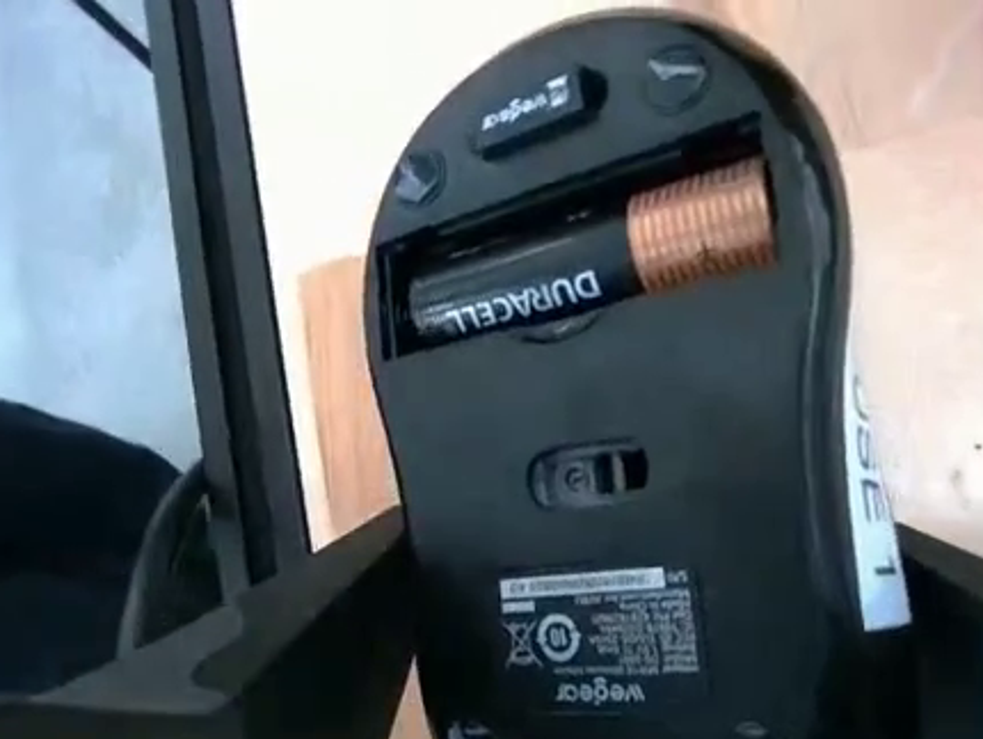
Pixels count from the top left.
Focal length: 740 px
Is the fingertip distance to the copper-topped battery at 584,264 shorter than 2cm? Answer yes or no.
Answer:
no
